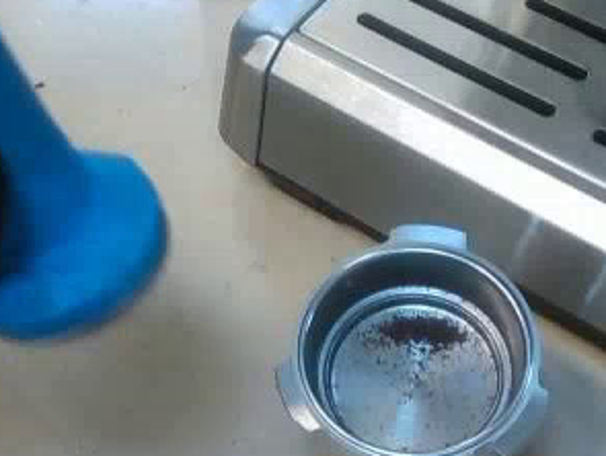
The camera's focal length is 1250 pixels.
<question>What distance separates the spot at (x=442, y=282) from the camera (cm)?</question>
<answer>32.4</answer>
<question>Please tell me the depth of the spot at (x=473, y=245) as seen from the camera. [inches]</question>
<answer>14.3</answer>
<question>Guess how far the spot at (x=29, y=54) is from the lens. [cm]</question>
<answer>46.3</answer>
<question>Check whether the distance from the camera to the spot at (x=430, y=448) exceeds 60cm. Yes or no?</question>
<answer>No.</answer>
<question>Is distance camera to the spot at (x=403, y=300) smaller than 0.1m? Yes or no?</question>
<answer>No.</answer>
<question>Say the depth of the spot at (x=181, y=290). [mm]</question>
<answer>398</answer>
